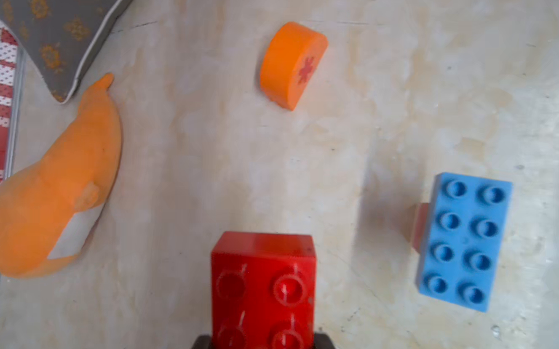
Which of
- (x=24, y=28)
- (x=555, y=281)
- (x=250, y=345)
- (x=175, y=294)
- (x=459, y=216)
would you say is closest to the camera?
(x=250, y=345)

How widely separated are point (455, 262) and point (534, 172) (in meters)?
0.11

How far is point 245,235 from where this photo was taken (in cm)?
8.9

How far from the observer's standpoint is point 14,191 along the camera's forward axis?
0.27 meters

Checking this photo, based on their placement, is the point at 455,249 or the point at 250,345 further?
the point at 455,249

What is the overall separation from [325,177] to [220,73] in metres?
0.15

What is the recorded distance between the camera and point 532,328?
0.20 meters

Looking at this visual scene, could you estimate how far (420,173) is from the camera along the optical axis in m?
0.23

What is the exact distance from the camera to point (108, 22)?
0.33 meters

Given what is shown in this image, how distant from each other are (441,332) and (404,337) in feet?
0.09

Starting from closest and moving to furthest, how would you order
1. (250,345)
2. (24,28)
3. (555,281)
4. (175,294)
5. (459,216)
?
1. (250,345)
2. (459,216)
3. (555,281)
4. (175,294)
5. (24,28)

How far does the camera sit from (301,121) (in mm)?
265

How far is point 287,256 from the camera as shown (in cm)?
7.6

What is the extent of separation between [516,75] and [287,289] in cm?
23.8

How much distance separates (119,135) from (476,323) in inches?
14.63

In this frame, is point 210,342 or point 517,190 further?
point 517,190

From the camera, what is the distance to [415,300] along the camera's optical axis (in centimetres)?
22.4

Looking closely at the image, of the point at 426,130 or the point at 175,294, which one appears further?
the point at 175,294

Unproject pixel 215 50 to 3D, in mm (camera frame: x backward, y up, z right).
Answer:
(-300, 121, -68)

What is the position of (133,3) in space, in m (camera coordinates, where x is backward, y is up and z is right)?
(-0.342, 0.193, -0.178)

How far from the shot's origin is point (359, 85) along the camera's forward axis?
25.2 centimetres

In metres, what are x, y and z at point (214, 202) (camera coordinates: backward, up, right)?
(-0.286, -0.027, -0.067)

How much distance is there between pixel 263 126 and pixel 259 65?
58 millimetres
